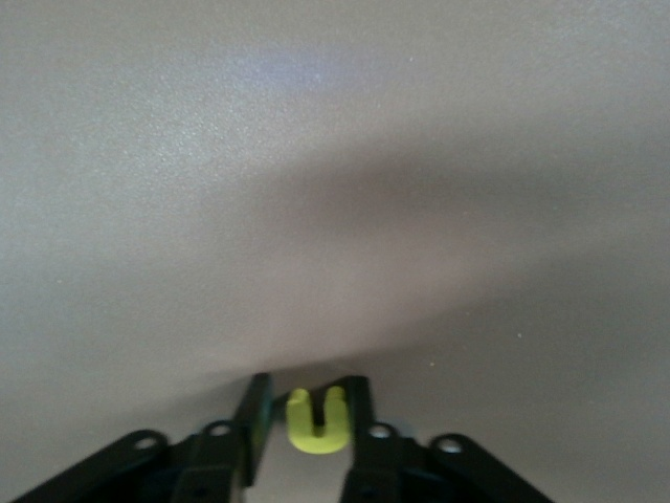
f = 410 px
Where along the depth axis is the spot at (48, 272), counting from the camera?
I'd say 5.9 inches.
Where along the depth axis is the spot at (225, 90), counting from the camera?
I'd say 5.3 inches.
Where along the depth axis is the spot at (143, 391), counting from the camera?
I'd say 6.3 inches.
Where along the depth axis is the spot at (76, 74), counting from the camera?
I'd say 5.3 inches.
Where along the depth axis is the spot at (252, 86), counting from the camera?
I'd say 5.3 inches.
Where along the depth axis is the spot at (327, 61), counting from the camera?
I'd say 5.2 inches.
